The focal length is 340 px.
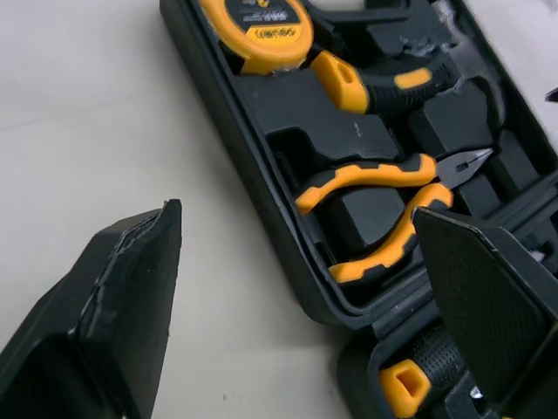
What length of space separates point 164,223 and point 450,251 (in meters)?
0.07

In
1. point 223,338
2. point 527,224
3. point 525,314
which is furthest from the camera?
point 527,224

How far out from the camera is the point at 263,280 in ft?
0.44

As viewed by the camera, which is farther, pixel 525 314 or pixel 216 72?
pixel 216 72

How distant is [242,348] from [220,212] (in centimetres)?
5.1

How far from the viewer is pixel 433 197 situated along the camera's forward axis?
16.6 centimetres

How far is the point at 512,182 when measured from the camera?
19.7cm

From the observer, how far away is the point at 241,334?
0.12m

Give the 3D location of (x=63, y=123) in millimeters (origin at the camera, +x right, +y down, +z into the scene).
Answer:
(-79, -31, 126)

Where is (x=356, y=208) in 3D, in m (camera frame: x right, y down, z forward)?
(0.033, 0.000, 0.148)

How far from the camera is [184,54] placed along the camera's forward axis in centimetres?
14.8

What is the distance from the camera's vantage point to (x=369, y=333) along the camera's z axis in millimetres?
134

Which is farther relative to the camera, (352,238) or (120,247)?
(352,238)

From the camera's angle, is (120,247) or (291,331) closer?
(120,247)

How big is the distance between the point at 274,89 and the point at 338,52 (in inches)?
2.23

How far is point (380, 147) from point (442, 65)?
0.08 metres

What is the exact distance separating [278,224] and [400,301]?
5.9 centimetres

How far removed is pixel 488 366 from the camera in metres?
0.07

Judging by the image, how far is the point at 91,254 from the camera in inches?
2.48

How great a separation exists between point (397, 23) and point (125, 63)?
0.522 feet

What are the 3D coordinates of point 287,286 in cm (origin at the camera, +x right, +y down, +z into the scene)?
(0.3, 3.1, 13.7)

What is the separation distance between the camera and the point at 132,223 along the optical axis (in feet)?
0.25

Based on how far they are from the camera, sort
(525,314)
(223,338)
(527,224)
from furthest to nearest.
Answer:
(527,224)
(223,338)
(525,314)
